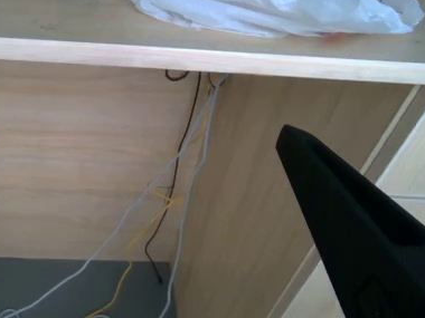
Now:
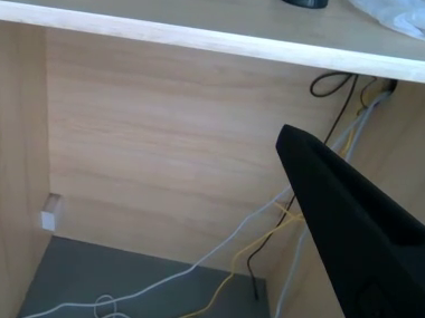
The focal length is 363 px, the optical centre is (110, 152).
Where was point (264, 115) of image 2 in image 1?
[128, 104]
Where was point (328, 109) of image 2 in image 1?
[185, 92]
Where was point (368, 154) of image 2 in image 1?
[222, 132]
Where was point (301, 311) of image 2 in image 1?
[192, 291]
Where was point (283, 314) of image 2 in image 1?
[177, 294]
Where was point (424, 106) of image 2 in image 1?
[252, 81]
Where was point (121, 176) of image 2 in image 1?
[3, 183]
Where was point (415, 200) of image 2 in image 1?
[253, 173]
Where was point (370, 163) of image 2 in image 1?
[224, 141]
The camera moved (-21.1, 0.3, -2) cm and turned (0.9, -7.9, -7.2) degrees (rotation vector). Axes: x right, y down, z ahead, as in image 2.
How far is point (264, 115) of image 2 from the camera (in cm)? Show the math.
Match in image 1: (128, 104)
Lens distortion: small
With the camera's turn undone = (128, 104) rotated by (-0.9, 7.9, 7.2) degrees = (184, 115)
Disparity in x = 184 - 264 = -80 px
Pixels from centre = 184 - 110 = 74 px
Depth = (focal length × move right - pixels from centre × move ahead) / disparity = (363 × (-21.1) - 74 × (-2)) / (-80) = (-7659.3 - (-148)) / (-80) = -7511.3 / (-80) = 93.9 cm
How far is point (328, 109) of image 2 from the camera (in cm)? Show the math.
Match in image 1: (185, 92)
Lens distortion: small
With the camera's turn undone = (185, 92) rotated by (-0.9, 7.9, 7.2) degrees = (246, 109)
Disparity in x = 246 - 328 = -82 px
Pixels from centre = 246 - 110 = 136 px
Depth = (focal length × move right - pixels from centre × move ahead) / disparity = (363 × (-21.1) - 136 × (-2)) / (-82) = (-7659.3 - (-272)) / (-82) = -7387.3 / (-82) = 90.1 cm
